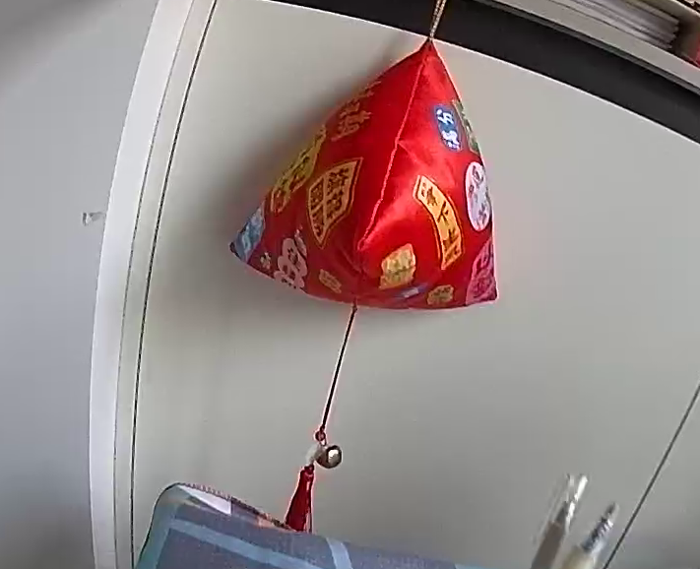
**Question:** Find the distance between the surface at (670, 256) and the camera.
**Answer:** Close to 475mm.

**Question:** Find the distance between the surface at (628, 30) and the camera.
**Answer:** Close to 489mm.

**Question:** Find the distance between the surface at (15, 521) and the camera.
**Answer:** Close to 528mm.

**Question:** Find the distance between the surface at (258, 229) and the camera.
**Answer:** Close to 444mm.

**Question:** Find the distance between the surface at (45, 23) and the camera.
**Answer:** Close to 404mm.

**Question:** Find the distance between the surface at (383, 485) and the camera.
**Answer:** Close to 550mm.

